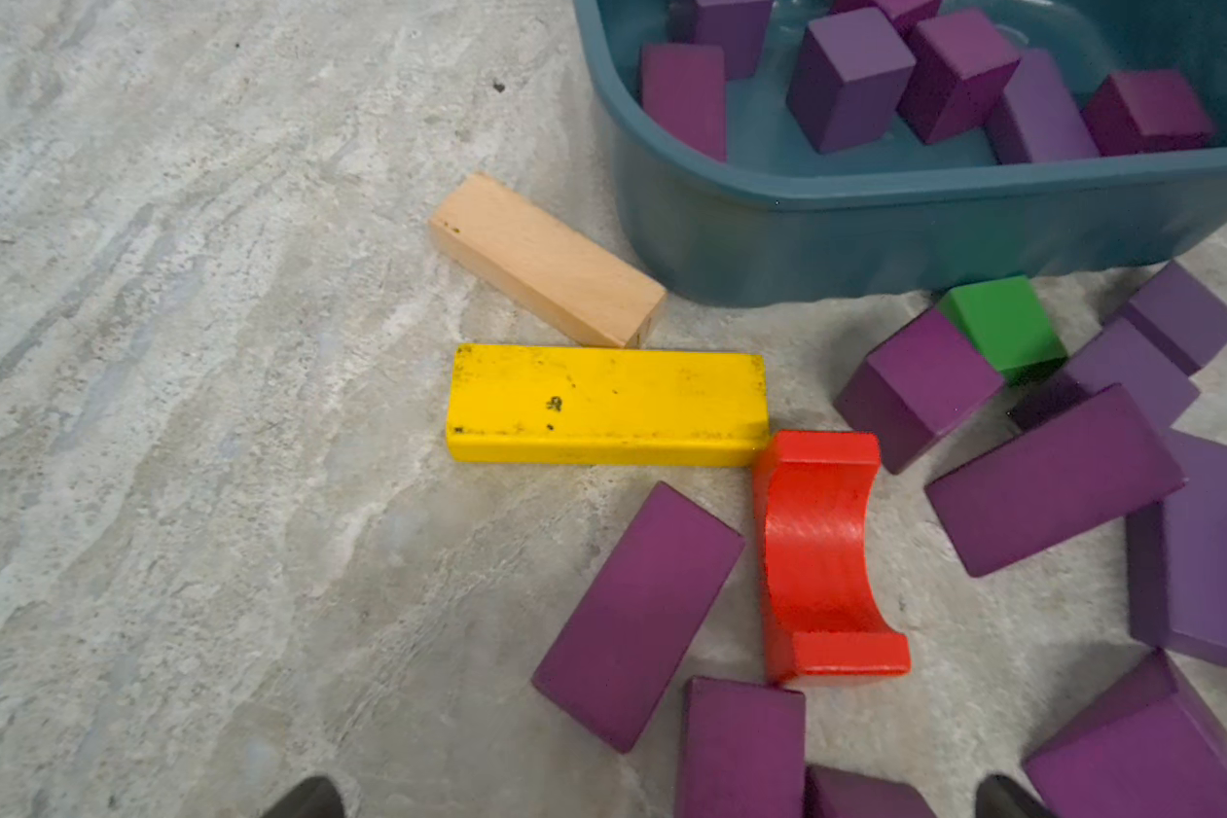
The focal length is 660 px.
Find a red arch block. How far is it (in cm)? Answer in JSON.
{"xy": [833, 640], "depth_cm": 15.2}
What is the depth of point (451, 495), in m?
0.185
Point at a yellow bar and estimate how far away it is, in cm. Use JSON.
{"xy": [548, 405], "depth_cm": 18.1}
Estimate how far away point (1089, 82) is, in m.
0.273
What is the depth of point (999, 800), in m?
0.086
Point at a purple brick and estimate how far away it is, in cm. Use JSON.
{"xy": [619, 648], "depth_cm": 15.9}
